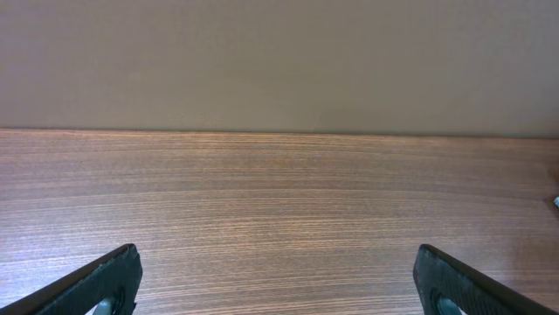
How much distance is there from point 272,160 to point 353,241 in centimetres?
15.2

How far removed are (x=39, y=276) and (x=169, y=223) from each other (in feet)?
0.436

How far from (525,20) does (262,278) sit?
387 millimetres

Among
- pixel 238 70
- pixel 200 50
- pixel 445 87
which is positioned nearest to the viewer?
pixel 200 50

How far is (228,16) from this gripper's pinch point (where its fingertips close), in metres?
0.247

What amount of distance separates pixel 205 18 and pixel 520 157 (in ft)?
1.700

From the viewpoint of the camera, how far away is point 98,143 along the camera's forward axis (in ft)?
1.273

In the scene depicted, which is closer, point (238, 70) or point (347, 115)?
point (238, 70)

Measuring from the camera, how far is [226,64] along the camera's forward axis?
1.044 ft

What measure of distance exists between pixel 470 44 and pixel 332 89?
6.23 inches

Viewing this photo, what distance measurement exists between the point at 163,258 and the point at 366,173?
0.932 ft

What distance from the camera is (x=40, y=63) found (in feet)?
0.992

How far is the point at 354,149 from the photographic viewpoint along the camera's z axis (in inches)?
16.94

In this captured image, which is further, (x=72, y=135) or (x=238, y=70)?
(x=72, y=135)

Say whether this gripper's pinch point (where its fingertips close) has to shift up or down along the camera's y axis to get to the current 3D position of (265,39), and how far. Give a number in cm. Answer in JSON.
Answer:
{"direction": "up", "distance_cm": 15.6}

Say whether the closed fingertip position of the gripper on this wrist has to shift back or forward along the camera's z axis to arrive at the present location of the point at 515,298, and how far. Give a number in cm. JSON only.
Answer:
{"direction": "back", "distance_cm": 3.5}

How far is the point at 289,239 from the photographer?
1.111 ft

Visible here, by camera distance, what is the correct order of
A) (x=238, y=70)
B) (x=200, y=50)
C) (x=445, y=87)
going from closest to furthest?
1. (x=200, y=50)
2. (x=238, y=70)
3. (x=445, y=87)

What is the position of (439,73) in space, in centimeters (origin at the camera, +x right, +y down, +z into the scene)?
(19.8, -10.4, 34.8)

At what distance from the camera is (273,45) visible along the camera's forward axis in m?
0.301

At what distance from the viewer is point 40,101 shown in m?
0.350

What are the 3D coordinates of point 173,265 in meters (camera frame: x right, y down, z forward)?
(-0.116, 0.117, 0.308)

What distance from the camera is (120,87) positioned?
338 millimetres

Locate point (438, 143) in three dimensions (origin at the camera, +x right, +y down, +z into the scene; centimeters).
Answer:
(25.8, -2.4, 45.7)

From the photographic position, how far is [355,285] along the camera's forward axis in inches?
12.43

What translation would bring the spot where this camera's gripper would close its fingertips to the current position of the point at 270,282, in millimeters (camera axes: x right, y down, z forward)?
(-9, 102, 214)

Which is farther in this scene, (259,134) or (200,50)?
(259,134)
